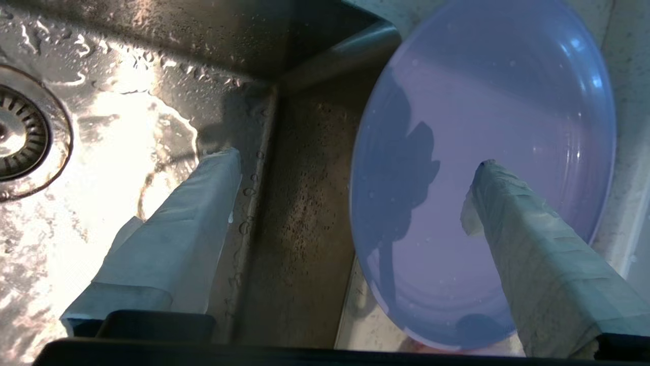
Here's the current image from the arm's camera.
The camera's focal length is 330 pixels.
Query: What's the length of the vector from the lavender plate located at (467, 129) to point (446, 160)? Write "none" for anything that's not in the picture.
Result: It comes to 0.022 meters.
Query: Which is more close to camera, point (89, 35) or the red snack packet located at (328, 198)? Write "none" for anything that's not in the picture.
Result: none
